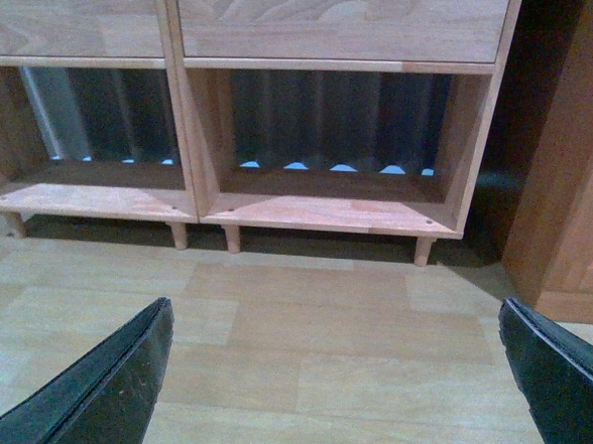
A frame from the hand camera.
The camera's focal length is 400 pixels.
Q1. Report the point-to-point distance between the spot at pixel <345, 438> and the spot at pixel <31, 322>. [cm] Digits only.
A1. 64.5

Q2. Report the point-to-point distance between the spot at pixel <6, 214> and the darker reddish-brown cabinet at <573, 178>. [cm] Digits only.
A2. 126.6

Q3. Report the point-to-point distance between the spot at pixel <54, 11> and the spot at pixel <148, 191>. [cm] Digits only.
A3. 45.6

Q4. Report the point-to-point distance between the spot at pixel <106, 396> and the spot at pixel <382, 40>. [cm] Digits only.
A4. 72.0

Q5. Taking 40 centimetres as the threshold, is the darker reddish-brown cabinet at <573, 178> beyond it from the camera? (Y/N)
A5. Y

